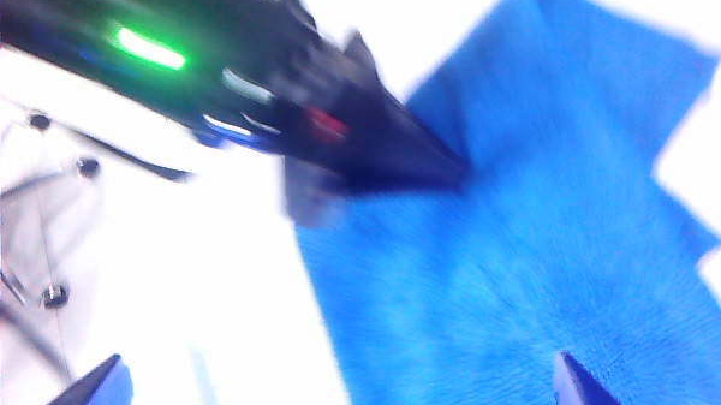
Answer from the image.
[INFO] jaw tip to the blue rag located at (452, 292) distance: 5.6 in
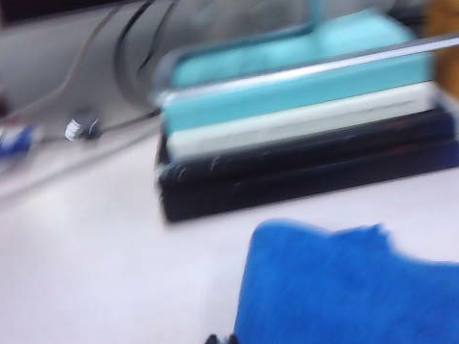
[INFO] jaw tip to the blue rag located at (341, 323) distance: 7.6 in
